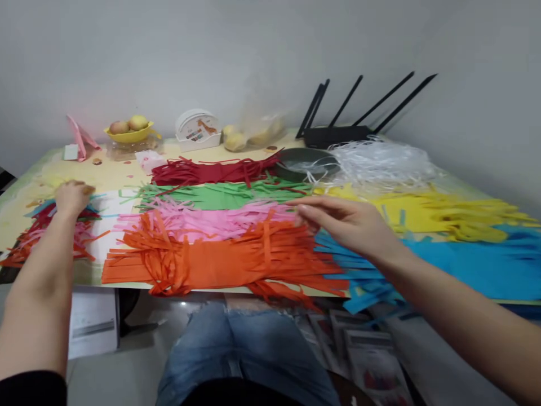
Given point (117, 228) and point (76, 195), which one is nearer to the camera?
point (76, 195)

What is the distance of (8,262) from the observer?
0.193 metres

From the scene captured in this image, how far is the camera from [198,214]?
461mm

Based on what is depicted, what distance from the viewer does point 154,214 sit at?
1.258ft

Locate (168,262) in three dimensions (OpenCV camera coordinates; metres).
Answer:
(-0.193, 0.172, 0.340)

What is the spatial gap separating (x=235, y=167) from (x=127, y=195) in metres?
0.386

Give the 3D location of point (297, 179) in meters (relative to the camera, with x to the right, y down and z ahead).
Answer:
(0.069, -0.091, 0.639)

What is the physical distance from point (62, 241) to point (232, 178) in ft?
1.662

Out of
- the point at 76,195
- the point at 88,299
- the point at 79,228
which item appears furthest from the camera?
the point at 88,299

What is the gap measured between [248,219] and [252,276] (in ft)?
0.545

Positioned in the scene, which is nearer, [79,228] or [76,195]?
[76,195]

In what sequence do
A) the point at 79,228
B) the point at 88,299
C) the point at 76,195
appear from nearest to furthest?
the point at 76,195, the point at 79,228, the point at 88,299

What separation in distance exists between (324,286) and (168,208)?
379mm

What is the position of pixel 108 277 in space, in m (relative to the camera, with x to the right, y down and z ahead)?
(-0.319, 0.222, 0.284)

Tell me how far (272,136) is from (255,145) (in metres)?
0.086

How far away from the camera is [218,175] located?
23.43 inches

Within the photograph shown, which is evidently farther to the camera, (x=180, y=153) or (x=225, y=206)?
(x=180, y=153)

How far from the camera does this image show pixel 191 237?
1.345ft

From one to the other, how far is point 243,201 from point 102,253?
1.364ft

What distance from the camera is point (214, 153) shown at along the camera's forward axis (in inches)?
28.05

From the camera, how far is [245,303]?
19.39 inches

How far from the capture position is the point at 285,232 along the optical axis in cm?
47.9

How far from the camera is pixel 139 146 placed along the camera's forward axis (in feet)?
2.112
